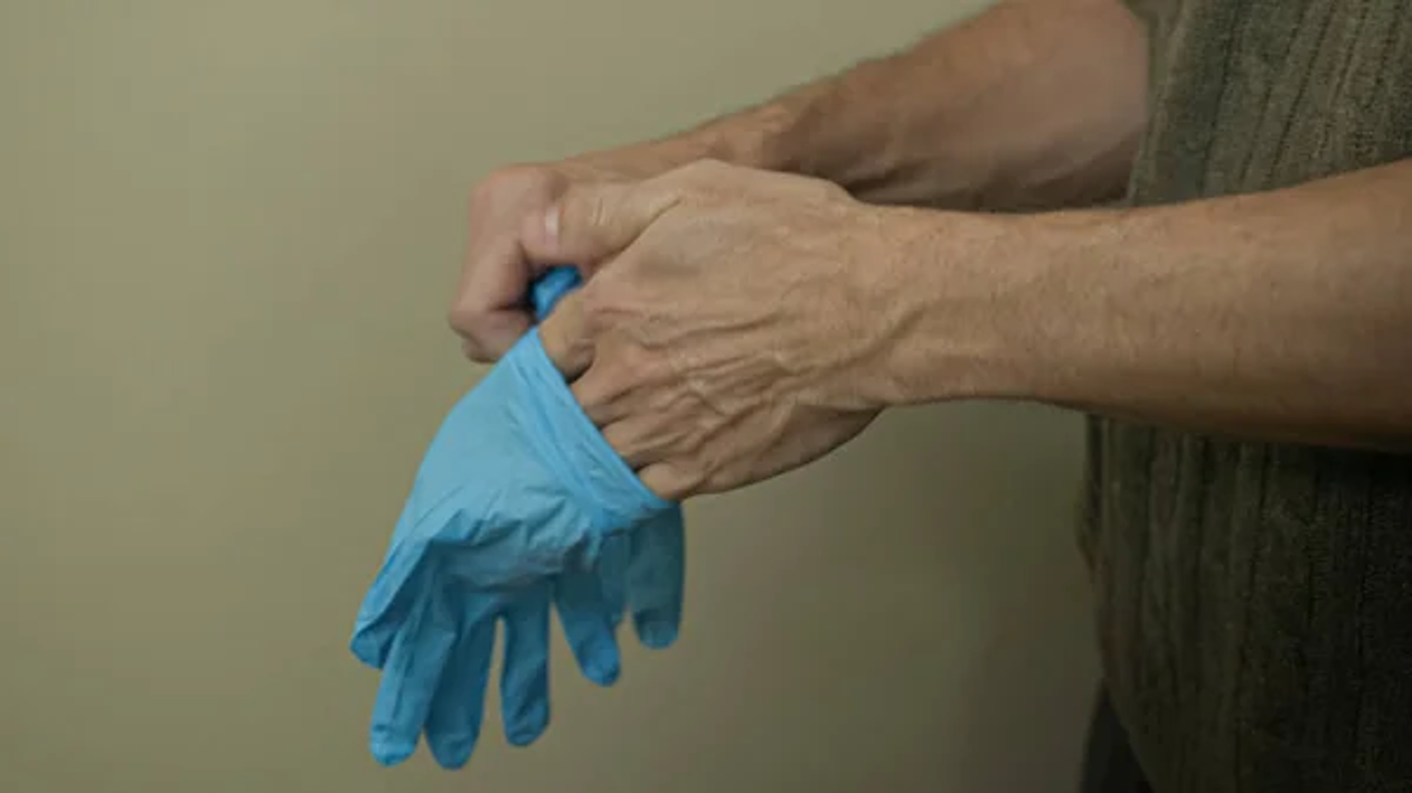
Any idea how wide the blue latex glove is, in centimetres? -> 11.2 centimetres.
Report the depth value at the blue latex glove. I need it in centimetres. -> 74.4 centimetres.
